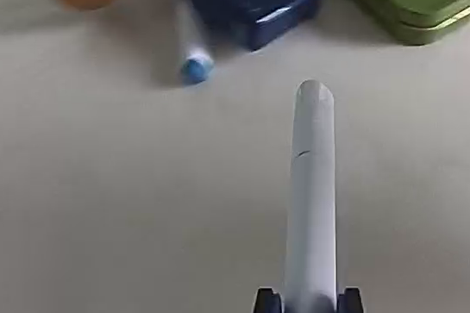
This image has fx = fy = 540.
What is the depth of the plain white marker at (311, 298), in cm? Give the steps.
Physical size ≈ 1.3 cm
Endpoints: (281, 298), (337, 298)
Size in the image = 337 − 281 = 56 px
Depth = focal length × physical size ÷ size in the image = 540 × 1.3 ÷ 56 = 12.5 cm
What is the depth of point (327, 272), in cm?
12.7
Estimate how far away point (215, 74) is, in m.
0.258
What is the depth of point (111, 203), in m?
0.225
